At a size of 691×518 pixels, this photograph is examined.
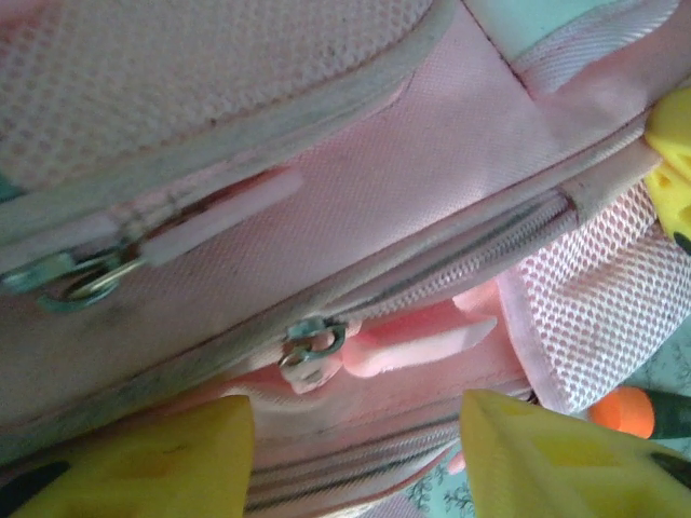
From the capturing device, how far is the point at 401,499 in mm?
154

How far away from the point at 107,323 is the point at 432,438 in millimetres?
87

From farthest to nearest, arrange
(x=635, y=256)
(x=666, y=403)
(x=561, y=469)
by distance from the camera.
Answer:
1. (x=666, y=403)
2. (x=635, y=256)
3. (x=561, y=469)

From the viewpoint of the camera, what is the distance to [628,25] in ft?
0.337

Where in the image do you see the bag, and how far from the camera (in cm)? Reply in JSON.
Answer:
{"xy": [432, 183], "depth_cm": 8.9}

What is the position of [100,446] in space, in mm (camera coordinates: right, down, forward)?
(-42, 32, 70)

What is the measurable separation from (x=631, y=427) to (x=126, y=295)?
0.793 ft

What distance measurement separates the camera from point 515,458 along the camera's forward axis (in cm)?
6.4

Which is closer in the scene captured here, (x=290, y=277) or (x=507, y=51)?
(x=290, y=277)

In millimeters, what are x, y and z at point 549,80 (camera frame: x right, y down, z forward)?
(49, -44, 102)

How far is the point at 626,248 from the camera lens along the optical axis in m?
0.125

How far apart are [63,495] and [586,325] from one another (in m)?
0.123

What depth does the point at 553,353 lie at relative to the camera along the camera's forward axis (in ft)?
0.382

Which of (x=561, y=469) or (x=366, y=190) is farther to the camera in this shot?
(x=366, y=190)

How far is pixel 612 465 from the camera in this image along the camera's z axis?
0.205ft

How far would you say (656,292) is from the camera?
0.126m

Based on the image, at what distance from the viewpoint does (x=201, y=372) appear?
0.251 feet

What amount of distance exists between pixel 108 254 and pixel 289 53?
44 millimetres
